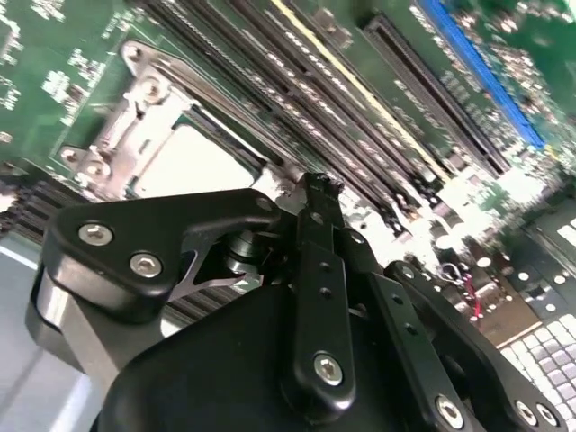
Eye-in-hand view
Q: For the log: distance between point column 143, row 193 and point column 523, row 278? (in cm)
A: Roughly 19.5 centimeters
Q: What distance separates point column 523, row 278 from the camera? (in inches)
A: Roughly 7.3 inches
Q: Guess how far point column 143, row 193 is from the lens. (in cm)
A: Roughly 15.9 centimeters
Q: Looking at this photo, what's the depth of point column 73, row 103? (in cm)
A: Roughly 14.5 centimeters
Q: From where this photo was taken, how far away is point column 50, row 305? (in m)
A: Roughly 0.074 meters
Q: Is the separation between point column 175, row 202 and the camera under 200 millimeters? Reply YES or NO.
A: YES
